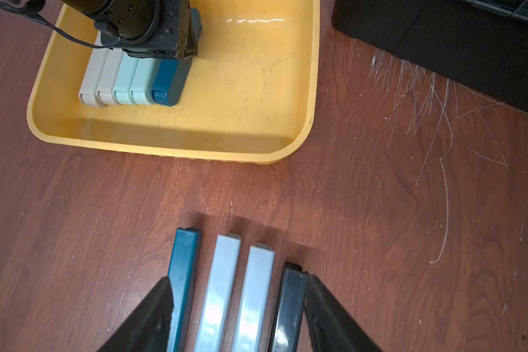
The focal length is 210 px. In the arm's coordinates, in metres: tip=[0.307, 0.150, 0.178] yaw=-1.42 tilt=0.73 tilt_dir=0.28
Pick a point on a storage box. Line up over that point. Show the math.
Storage box: pixel (175, 137)
Spot straight below the gripper: (257, 256)
Error right in the image ≈ -0.119 m
Error up in the image ≈ 0.146 m
Image right, in the arm's axes = (cos(yaw), sin(yaw)) = (cos(-1.42), sin(-1.42)) = (0.150, -0.989)
Image up, in the arm's axes = (-sin(yaw), cos(yaw)) = (0.989, 0.150)
Move = error right × image right + error up × image up = -0.119 × (0.150, -0.989) + 0.146 × (0.989, 0.150) = (0.127, 0.140) m
New position = tip + move = (0.307, 0.150) + (0.127, 0.140) = (0.434, 0.290) m
Length of the move = √(0.127² + 0.140²) = 0.189 m
Lined up before the move (within 0.02 m)? 0.189 ≥ 0.02, so no
